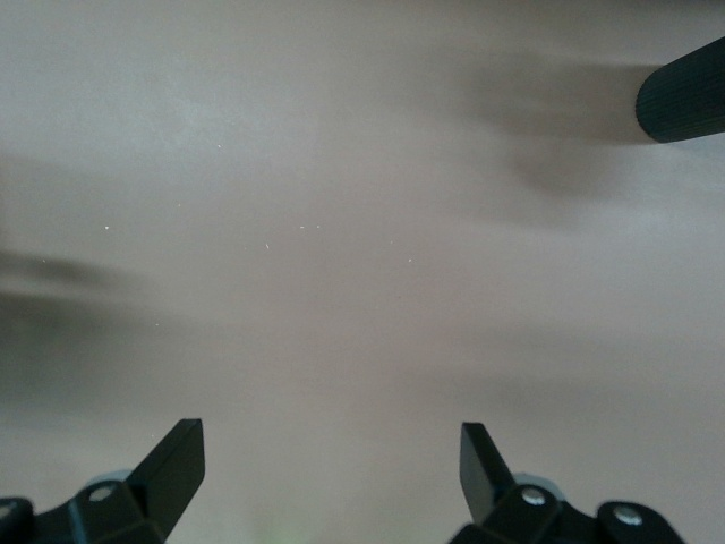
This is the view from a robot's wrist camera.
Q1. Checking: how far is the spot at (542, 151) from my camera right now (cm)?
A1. 57.0

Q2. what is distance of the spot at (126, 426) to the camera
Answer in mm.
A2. 641

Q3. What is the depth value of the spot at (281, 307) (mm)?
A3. 608

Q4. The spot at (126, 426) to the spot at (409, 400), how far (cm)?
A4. 41.8

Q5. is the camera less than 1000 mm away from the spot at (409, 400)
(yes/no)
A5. yes

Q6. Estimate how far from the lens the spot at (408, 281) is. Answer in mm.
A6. 600

